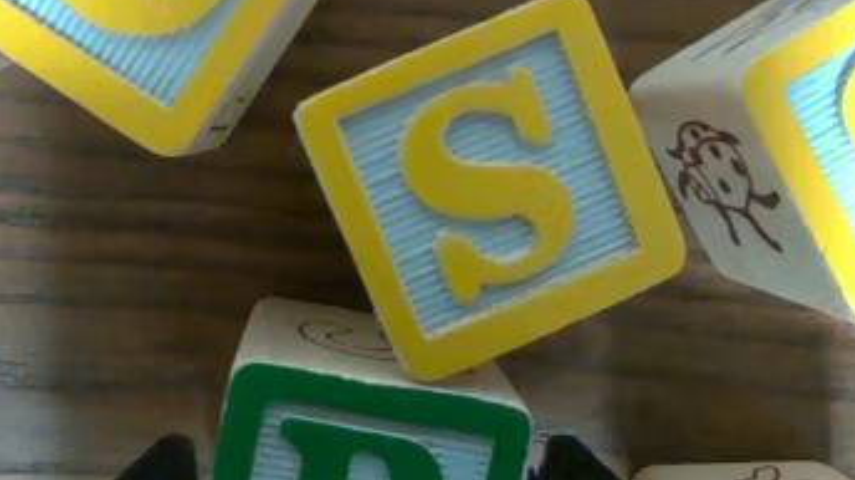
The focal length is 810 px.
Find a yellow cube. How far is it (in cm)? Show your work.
Pixel: (478, 145)
Endpoints: (351, 249), (637, 126)
Size in pixels = √((637 - 351)² + (249 - 126)²) = 311 px
Real size ≈ 3.0 cm
Distance from the camera = focal length × real size / size in pixels = 810 × 3.0 / 311 = 7.8 cm
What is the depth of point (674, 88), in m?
0.093
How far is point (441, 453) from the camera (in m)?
0.078
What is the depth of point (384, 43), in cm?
10.5
